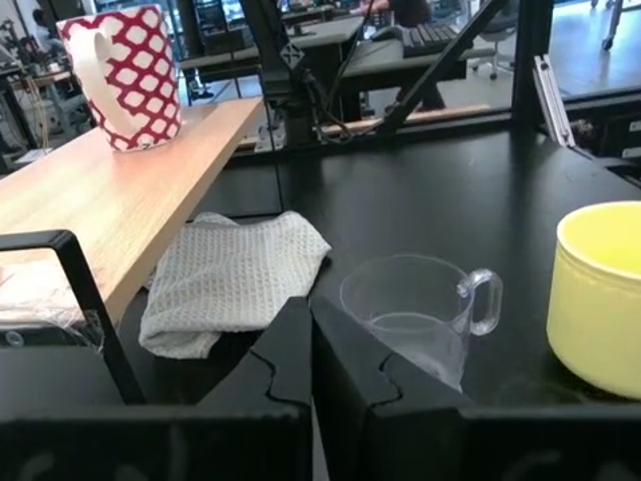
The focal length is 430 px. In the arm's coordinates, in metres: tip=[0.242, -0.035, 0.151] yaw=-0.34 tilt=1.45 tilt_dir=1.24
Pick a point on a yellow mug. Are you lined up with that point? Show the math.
Yellow mug: pixel (620, 311)
Where the gripper would land if lowered vertically: below the image
Gap right in the image: about 0.157 m
Gap up in the image: about 0.087 m
Image right, in the arm's axes = (cos(yaw), sin(yaw)) = (cos(-0.34), sin(-0.34)) = (0.943, -0.333)
Image up, in the arm's axes = (-sin(yaw), cos(yaw)) = (0.333, 0.943)
Move = gap right * image right + gap up * image up = 0.157 * (0.943, -0.333) + 0.087 * (0.333, 0.943) = (0.177, 0.030) m
Target = tip + move = (0.242, -0.035) + (0.177, 0.030) = (0.419, -0.005) m
Length of the move = sqrt(0.177^2 + 0.030^2) = 0.180 m
Lined up (within 0.02 m)? 0.180 >= 0.02, so no
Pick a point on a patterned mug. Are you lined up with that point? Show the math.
Patterned mug: pixel (115, 40)
Where the gripper would land if lowered vertically: below the image
Gap right in the image: about -0.112 m
Gap up in the image: about 0.260 m
Image right, in the arm's axes = (cos(yaw), sin(yaw)) = (cos(-0.34), sin(-0.34)) = (0.943, -0.333)
Image up, in the arm's axes = (-sin(yaw), cos(yaw)) = (0.333, 0.943)
Move = gap right * image right + gap up * image up = -0.112 * (0.943, -0.333) + 0.260 * (0.333, 0.943) = (-0.019, 0.282) m
Target = tip + move = (0.242, -0.035) + (-0.019, 0.282) = (0.223, 0.247) m
Length of the move = sqrt((-0.019)^2 + 0.282^2) = 0.283 m
Lined up (within 0.02 m)? 0.283 >= 0.02, so no
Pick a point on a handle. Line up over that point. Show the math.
Handle: pixel (88, 40)
Where the gripper would land if lowered vertically: below the image
Gap right in the image: about -0.128 m
Gap up in the image: about 0.250 m
Image right, in the arm's axes = (cos(yaw), sin(yaw)) = (cos(-0.34), sin(-0.34)) = (0.943, -0.333)
Image up, in the arm's axes = (-sin(yaw), cos(yaw)) = (0.333, 0.943)
Move = gap right * image right + gap up * image up = -0.128 * (0.943, -0.333) + 0.250 * (0.333, 0.943) = (-0.037, 0.278) m
Target = tip + move = (0.242, -0.035) + (-0.037, 0.278) = (0.205, 0.243) m
Length of the move = sqrt((-0.037)^2 + 0.278^2) = 0.280 m
Lined up before moving (within 0.02 m)? 0.280 >= 0.02, so no
